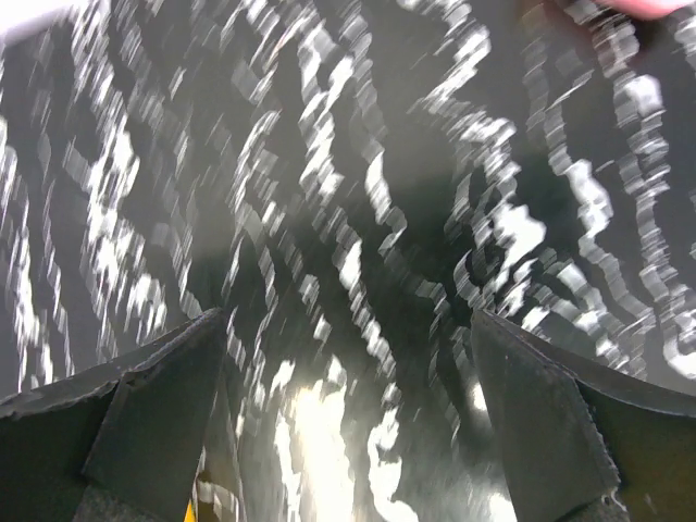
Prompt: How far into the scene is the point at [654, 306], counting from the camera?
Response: It's about 28.0 centimeters away.

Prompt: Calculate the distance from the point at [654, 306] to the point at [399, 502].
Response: About 22.1 centimeters.

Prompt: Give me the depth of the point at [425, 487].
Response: Close to 30.0 centimeters.

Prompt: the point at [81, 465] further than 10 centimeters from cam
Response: No.

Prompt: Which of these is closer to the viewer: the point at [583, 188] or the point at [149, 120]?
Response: The point at [583, 188] is closer to the camera.

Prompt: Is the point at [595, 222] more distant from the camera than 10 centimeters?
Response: Yes.

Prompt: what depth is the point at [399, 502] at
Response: Close to 30.3 centimeters.

